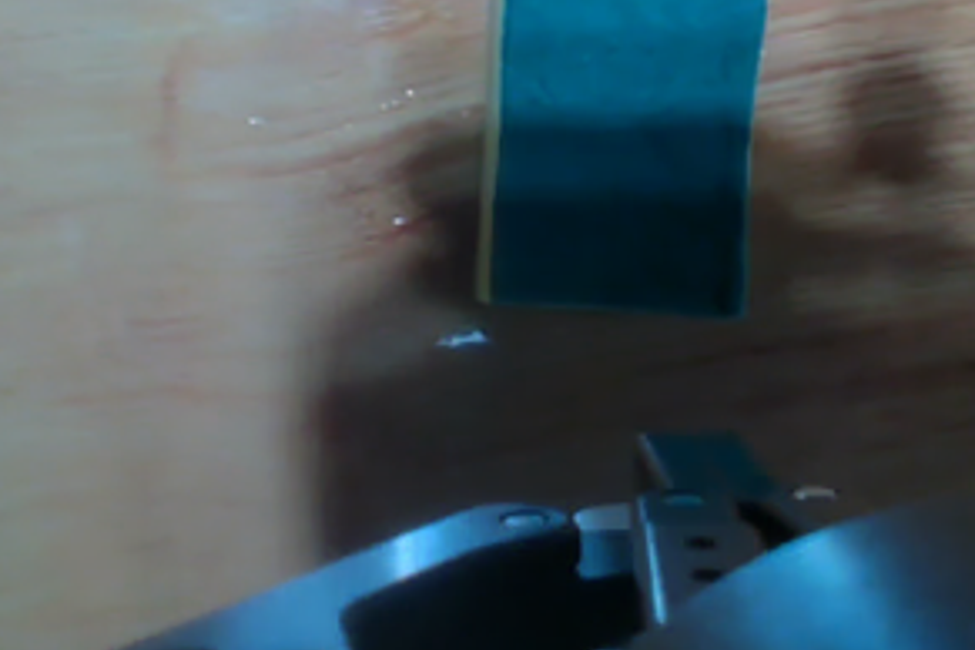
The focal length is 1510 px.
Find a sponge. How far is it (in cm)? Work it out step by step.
Location: (624, 28)
Edges: (490, 124), (747, 140)
Size in the image = sqrt((747 - 490)^2 + (140 - 124)^2) = 257 px
Actual size: about 7.2 cm
Distance = focal length * actual size / size in the image = 1510 * 7.2 / 257 = 42.3 cm
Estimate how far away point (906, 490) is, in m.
0.441
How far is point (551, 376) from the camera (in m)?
0.433
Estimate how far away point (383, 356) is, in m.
0.431
